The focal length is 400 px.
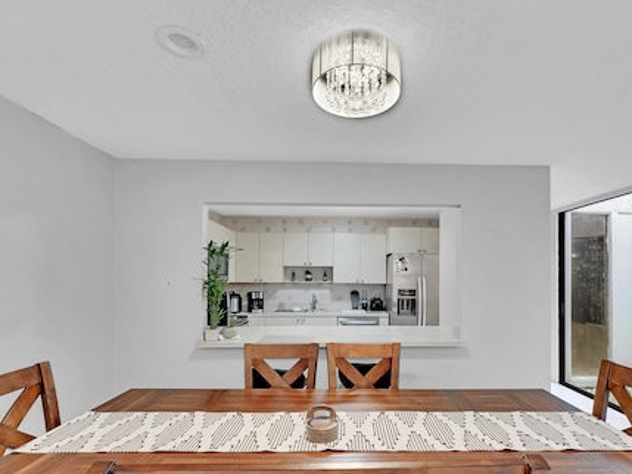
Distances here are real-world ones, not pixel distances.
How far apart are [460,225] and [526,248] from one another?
0.58 m

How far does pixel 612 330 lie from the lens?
3.97 metres

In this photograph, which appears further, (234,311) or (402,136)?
(234,311)

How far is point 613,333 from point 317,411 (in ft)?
13.4

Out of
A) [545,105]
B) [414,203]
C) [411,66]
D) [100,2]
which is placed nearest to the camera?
[100,2]

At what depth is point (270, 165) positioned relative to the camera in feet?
10.9

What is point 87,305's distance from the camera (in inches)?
116

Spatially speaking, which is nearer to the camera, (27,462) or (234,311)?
(27,462)

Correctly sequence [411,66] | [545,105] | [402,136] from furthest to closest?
1. [402,136]
2. [545,105]
3. [411,66]

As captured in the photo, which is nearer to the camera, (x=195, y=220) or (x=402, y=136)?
(x=402, y=136)

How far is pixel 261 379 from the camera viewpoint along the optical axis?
2.21 m

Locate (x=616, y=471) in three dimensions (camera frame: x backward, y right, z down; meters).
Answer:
(-1.06, 0.88, 0.69)

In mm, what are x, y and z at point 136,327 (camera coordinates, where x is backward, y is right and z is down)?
(-3236, -1397, 725)

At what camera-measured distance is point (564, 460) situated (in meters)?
1.14

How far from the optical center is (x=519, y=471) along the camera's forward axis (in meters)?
0.69

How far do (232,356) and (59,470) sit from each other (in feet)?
6.72

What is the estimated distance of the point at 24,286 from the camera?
239 cm

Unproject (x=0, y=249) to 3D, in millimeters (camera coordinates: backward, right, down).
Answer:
(-2242, -1633, 77)

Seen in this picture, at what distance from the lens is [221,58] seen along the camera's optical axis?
181 cm

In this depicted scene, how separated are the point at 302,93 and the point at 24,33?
1128 mm

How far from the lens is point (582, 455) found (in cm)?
116

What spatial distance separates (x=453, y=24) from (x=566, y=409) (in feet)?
5.38

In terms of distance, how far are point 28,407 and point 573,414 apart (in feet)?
7.24
